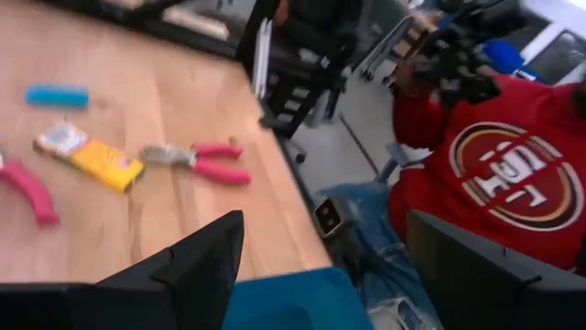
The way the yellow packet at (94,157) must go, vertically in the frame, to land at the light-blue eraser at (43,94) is up.
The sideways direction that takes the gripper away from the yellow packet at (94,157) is right.
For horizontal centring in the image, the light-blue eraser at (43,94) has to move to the right.
